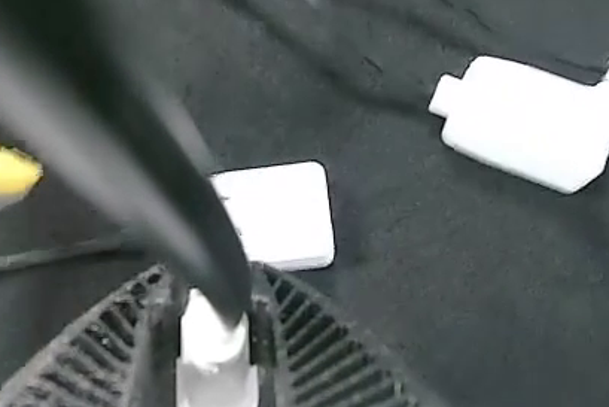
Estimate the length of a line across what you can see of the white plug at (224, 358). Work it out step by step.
Actual size ~ 1.2 cm
Opposite edges: (179, 356), (249, 360)
Size in pixels = sqrt((249 - 179)**2 + (360 - 356)**2) = 70 px
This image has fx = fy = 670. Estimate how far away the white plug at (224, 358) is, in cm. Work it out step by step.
Depth = focal length * actual size / size in pixels = 670 * 1.2 / 70 = 11.5 cm
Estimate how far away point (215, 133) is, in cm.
24.1
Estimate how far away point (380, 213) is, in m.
0.23
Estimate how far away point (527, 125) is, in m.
0.22
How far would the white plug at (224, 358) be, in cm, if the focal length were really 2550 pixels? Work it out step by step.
Depth = focal length * actual size / size in pixels = 2550 * 1.2 / 70 = 43.7 cm
